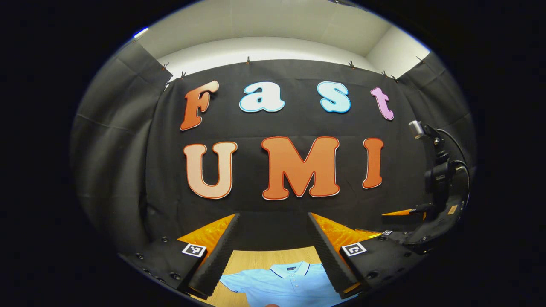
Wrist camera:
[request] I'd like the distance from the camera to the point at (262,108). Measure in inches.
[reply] About 26.0 in.
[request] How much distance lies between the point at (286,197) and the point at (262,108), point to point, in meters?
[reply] About 0.508 m, straight-line.
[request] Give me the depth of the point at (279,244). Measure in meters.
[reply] The depth is 0.593 m.
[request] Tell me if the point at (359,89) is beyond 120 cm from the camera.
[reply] no
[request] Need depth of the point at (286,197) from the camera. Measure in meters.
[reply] It's about 0.586 m away.
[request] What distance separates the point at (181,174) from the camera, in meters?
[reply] 0.661 m or so.
